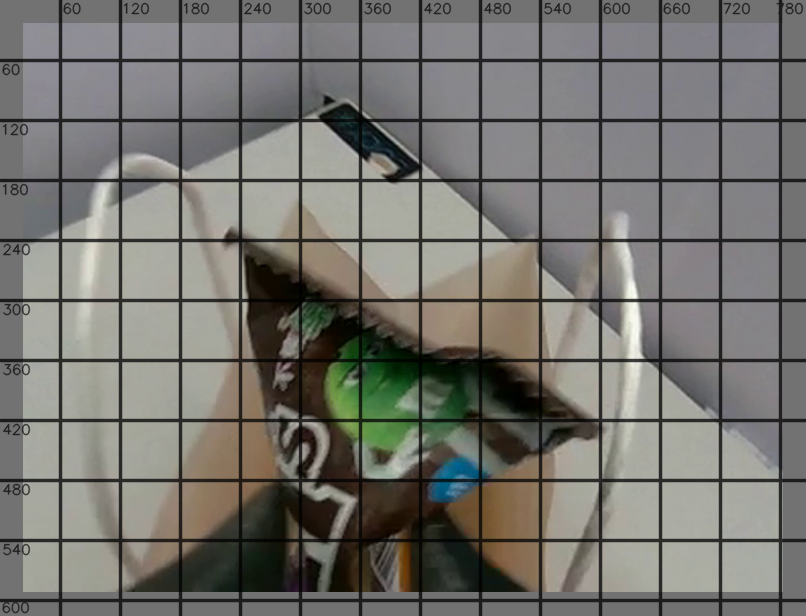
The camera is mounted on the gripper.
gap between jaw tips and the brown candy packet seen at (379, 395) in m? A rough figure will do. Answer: 0.03 m
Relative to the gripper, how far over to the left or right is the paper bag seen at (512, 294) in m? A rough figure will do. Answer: 0.05 m right
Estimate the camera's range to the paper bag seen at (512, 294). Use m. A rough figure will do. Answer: 0.27 m
